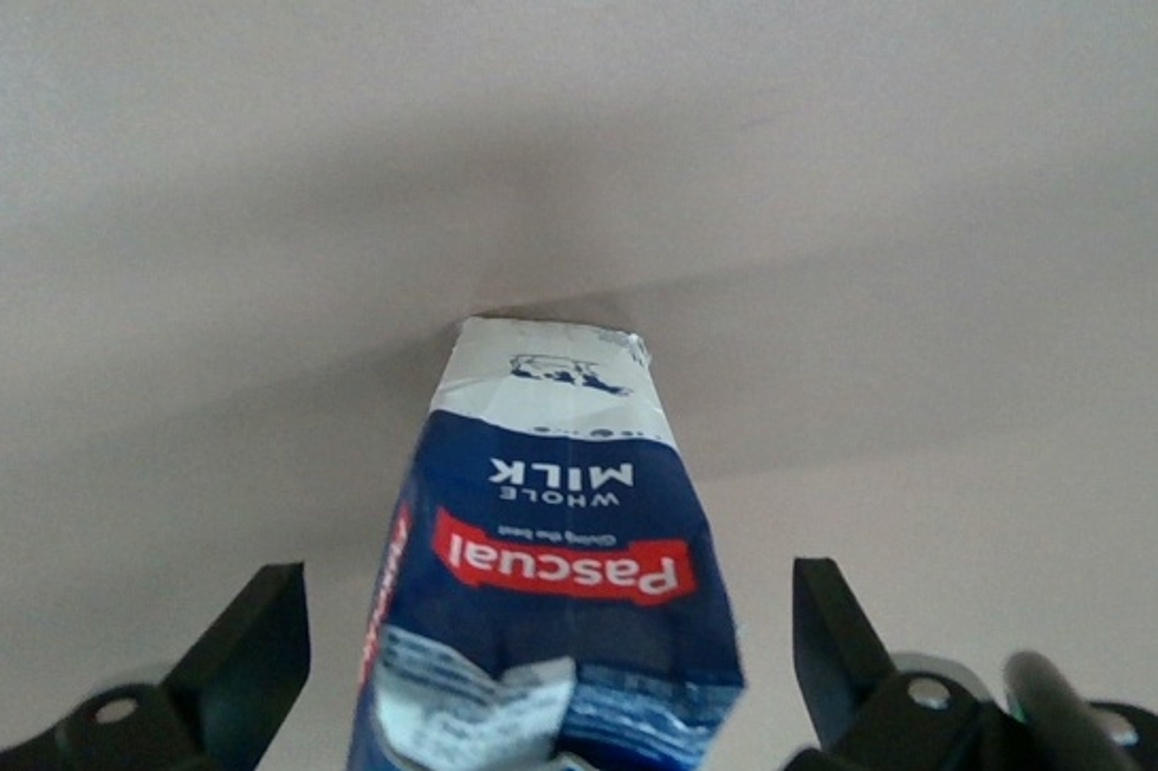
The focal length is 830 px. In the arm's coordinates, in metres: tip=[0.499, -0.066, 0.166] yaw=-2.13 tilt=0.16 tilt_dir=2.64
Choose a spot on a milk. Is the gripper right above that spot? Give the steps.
Milk: pixel (551, 578)
Where the gripper would land: (550, 574)
Offset right in the image ≈ 0.000 m
Offset up in the image ≈ -0.001 m
Image right, in the arm's axes = (cos(yaw), sin(yaw)) = (cos(-2.13), sin(-2.13)) = (-0.531, -0.848)
Image up, in the arm's axes = (-sin(yaw), cos(yaw)) = (0.848, -0.531)
Move = offset right × image right + offset up × image up = 0.000 × (-0.531, -0.848) + (-0.001) × (0.848, -0.531) = (-0.001, 0.001) m
Target = tip + move = (0.499, -0.066) + (-0.001, 0.001) = (0.498, -0.065) m
Length of the move = √((-0.001)² + 0.001²) = 0.001 m
Lined up (within 0.02 m)? 0.001 < 0.02, so yes
